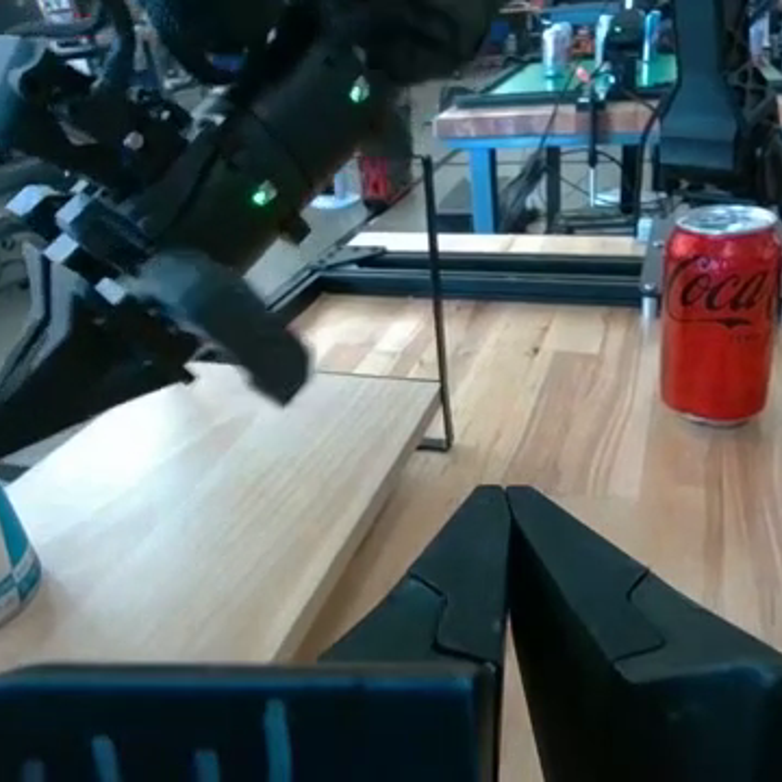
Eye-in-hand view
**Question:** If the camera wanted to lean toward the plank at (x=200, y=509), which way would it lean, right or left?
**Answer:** left

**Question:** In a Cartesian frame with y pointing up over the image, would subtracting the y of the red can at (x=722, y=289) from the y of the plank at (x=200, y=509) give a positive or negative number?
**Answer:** negative

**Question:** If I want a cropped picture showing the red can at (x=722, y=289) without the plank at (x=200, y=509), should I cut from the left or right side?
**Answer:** left

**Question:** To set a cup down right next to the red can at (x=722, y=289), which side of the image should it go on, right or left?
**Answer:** right

